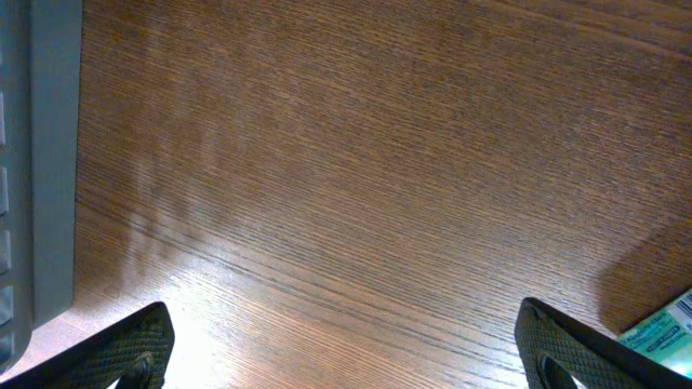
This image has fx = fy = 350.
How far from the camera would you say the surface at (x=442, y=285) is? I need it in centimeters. It's 17.3cm away.
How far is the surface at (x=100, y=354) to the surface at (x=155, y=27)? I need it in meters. It comes to 0.164m.
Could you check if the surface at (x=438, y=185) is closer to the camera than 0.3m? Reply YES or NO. YES
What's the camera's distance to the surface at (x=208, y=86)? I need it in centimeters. It's 17.6cm away.
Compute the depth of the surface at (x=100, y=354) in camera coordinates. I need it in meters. About 0.068m.
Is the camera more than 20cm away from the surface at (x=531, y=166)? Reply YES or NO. NO
